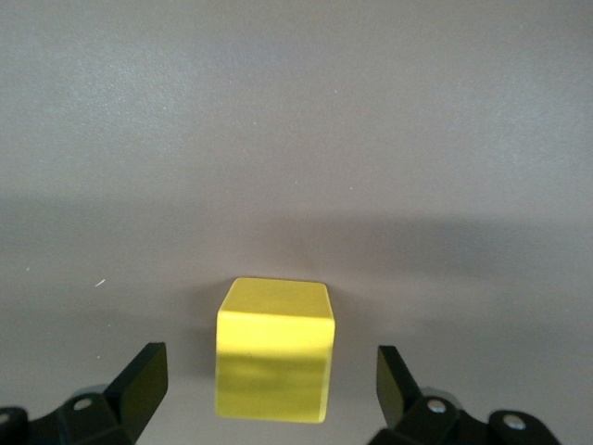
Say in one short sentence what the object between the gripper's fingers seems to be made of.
It seems to be made of smooth plastic or painted wood.
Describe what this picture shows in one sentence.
A yellow block with rounded edges sits on a plain grey surface between the two black fingers of an open gripper.
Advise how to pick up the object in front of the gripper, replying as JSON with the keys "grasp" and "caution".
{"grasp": "Centre the open fingers around it and close them on two opposite flat sides.", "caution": "Line the fingers up with the sides so it doesn't twist or slip as they close."}
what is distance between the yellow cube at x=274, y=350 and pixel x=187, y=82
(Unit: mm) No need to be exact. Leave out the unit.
136
